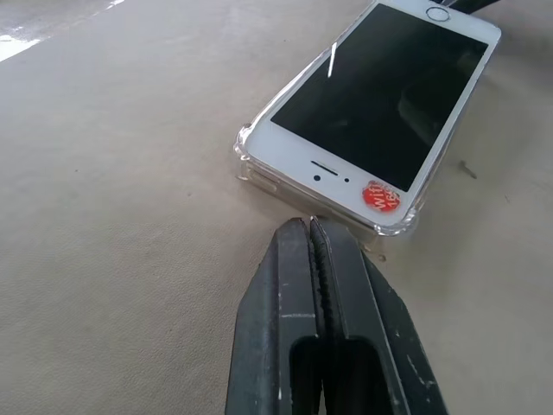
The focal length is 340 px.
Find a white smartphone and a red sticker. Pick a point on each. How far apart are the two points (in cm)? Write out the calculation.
White smartphone: at (358, 131), depth ≈ 11.5 cm
Red sticker: at (378, 196), depth ≈ 10.3 cm
Gap in the image plane ≈ 2.3 cm
Depth gap = 11.5 - 10.3 = 1.2 cm
Straight-line distance = sqrt(gap in the image plane^2 + depth gap^2) = sqrt(2.3^2 + 1.2^2) = 2.6 cm
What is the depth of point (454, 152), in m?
0.128
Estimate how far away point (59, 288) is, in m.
0.090
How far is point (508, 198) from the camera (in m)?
0.119
